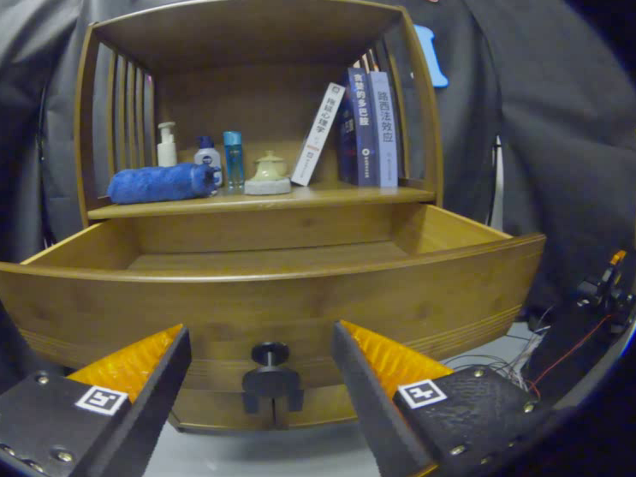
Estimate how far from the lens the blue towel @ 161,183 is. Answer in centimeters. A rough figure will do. 37 cm
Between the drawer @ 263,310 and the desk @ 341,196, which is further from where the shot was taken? the desk
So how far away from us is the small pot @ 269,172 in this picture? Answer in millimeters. 420 mm
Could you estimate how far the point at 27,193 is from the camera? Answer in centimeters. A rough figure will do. 42 cm
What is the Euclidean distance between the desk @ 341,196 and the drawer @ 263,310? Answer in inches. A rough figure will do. 11 in
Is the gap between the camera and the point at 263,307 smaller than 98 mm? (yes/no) no
